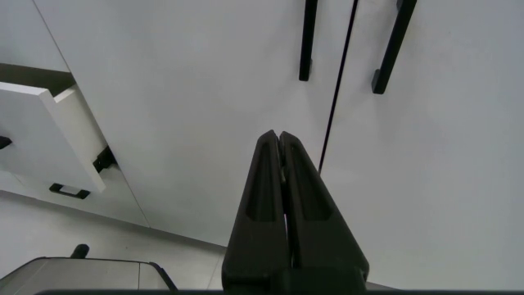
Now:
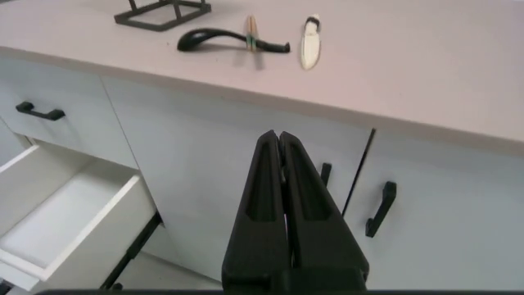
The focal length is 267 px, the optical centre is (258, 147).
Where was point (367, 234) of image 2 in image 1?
[374, 92]
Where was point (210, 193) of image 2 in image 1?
[164, 87]
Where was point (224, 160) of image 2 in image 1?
[171, 10]
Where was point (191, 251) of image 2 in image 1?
[157, 201]
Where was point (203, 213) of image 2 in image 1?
[160, 129]
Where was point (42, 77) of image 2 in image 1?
out of view
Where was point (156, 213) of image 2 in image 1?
[107, 149]
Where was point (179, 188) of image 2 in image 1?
[124, 90]
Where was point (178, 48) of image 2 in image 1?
out of view
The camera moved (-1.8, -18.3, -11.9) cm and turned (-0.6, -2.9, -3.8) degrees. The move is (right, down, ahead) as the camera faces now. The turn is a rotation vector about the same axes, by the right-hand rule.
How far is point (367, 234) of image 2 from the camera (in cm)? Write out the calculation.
Match in image 1: (374, 92)
Lens distortion: small
Corrected for the turn = (374, 92) rotated by (0.6, 2.9, 3.8) degrees = (394, 96)
Disparity in y = 96 − 234 = -138 px
Pixels from centre = 96 − 147 = -51 px
Depth = (focal length × move down − pixels from centre × move ahead) / disparity = (267 × (-18.3) − (-51) × (-11.9)) / (-138) = (-4886.1 − 606.9) / (-138) = -5493 / (-138) = 39.8 cm
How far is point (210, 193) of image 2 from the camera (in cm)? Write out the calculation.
Match in image 1: (164, 87)
Lens distortion: small
Corrected for the turn = (164, 87) rotated by (0.6, 2.9, 3.8) degrees = (183, 79)
Disparity in y = 79 − 193 = -114 px
Pixels from centre = 79 − 147 = -68 px
Depth = (focal length × move down − pixels from centre × move ahead) / disparity = (267 × (-18.3) − (-68) × (-11.9)) / (-114) = (-4886.1 − 809.2) / (-114) = -5695.3 / (-114) = 50.0 cm
